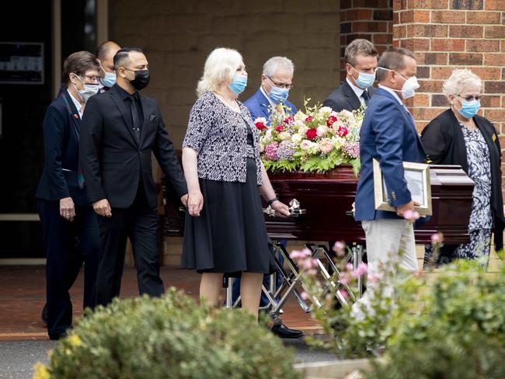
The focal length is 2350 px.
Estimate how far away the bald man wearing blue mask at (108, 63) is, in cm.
1690.6
